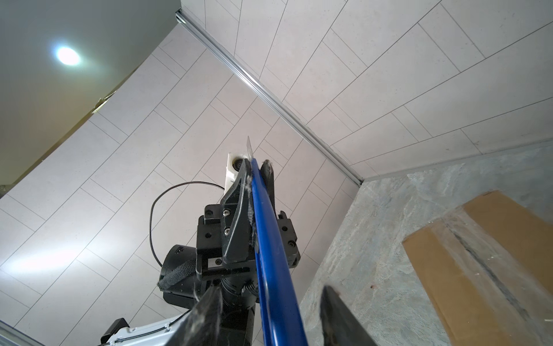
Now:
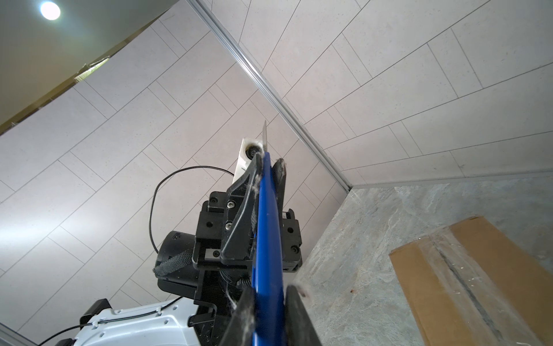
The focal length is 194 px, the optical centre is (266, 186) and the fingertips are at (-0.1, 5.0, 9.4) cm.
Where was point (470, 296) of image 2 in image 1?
[491, 276]
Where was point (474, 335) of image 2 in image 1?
[498, 317]
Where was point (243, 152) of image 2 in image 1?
[230, 166]
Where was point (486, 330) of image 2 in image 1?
[510, 310]
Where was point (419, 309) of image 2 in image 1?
[437, 295]
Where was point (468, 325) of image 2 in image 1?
[491, 308]
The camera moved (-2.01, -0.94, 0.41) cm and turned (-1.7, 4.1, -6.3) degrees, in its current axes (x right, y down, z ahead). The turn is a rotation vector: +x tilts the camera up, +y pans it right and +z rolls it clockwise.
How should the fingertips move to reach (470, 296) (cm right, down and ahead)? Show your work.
In image 1: (491, 276)
Lens distortion: small
Without the rotation = (491, 276) rotated by (1.7, -4.1, 6.3) degrees = (449, 284)
Parallax in x = 449 - 470 = -21 px
Pixels from centre = 449 - 266 = 183 px
Depth = (focal length × move right - pixels from centre × move ahead) / parallax = (194 × (-2.01) - 183 × 0.41) / (-21) = (-389.94 - 75.03) / (-21) = -464.97 / (-21) = 22.1 cm
Right of the camera ≈ 23.4 cm
Down from the camera ≈ 11.6 cm
Offset = (right, down, depth) - fingertips = (23.4, 11.6, 22.1) - (-0.1, 5.0, 9.4) = (23.5, 6.6, 12.7) cm
Would the fingertips close on that exact spot? no
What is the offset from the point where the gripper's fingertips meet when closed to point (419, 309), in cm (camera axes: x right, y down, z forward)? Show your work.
In image 1: (437, 295)
Lens distortion: small
Without the rotation = (437, 295) rotated by (1.7, -4.1, 6.3) degrees = (400, 298)
Parallax in x = 400 - 419 = -19 px
Pixels from centre = 400 - 266 = 134 px
Depth = (focal length × move right - pixels from centre × move ahead) / parallax = (194 × (-2.01) - 134 × 0.41) / (-19) = (-389.94 - 54.94) / (-19) = -444.88 / (-19) = 23.4 cm
Right of the camera ≈ 18.6 cm
Down from the camera ≈ 13.8 cm
Offset = (right, down, depth) - fingertips = (18.6, 13.8, 23.4) - (-0.1, 5.0, 9.4) = (18.7, 8.8, 14.0) cm
Would the fingertips close on that exact spot? no
